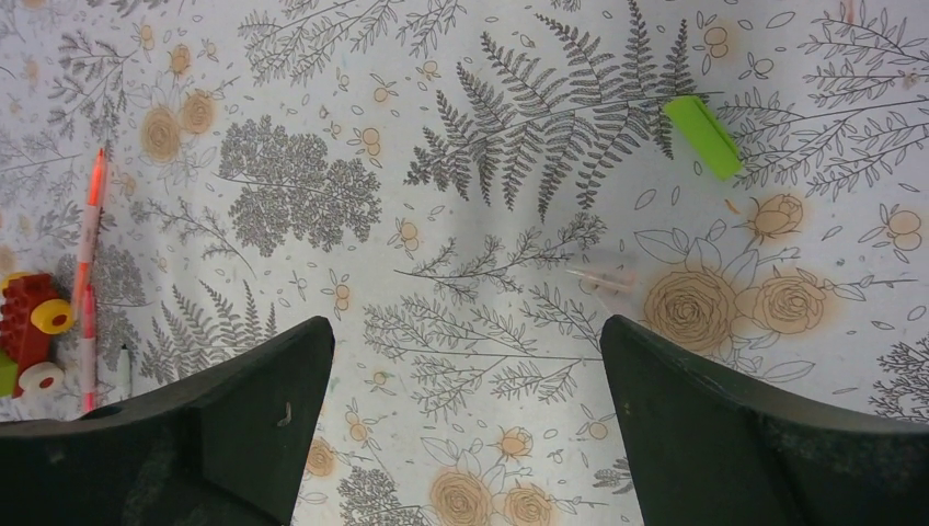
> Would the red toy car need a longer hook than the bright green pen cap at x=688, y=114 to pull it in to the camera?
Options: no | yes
yes
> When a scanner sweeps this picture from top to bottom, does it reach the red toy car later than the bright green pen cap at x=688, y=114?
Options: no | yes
yes
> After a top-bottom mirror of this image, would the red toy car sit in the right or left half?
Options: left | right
left
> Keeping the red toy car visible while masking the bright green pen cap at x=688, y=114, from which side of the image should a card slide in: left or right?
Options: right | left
right
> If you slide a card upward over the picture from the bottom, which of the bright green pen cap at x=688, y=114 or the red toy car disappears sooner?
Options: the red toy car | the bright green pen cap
the red toy car
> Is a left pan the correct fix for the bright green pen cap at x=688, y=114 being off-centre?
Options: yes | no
no
